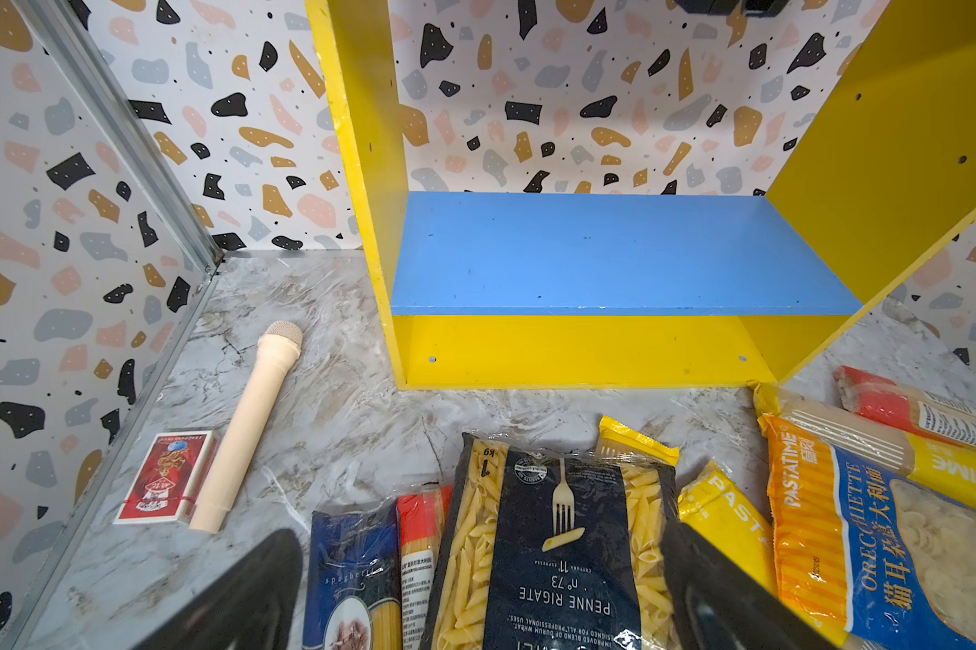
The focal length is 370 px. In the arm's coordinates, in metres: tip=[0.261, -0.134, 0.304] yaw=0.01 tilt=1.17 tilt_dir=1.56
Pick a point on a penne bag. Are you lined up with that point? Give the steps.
Penne bag: pixel (549, 567)
Spot straight below the gripper: (463, 633)
Gap right in the picture ~ 0.065 m
Gap up in the picture ~ 0.038 m
Picture right, in the arm's axes = (cos(yaw), sin(yaw)) = (cos(0.01), sin(0.01)) = (1.000, 0.010)
Picture up, in the arm's axes = (-sin(yaw), cos(yaw)) = (-0.010, 1.000)
Move = gap right * picture right + gap up * picture up = 0.065 * (1.000, 0.010) + 0.038 * (-0.010, 1.000) = (0.065, 0.039) m
Goal = tip + move = (0.261, -0.134) + (0.065, 0.039) = (0.326, -0.095) m
Length of the move = sqrt(0.065**2 + 0.039**2) = 0.076 m
Lined up (within 0.02 m)? 0.076 >= 0.02, so no
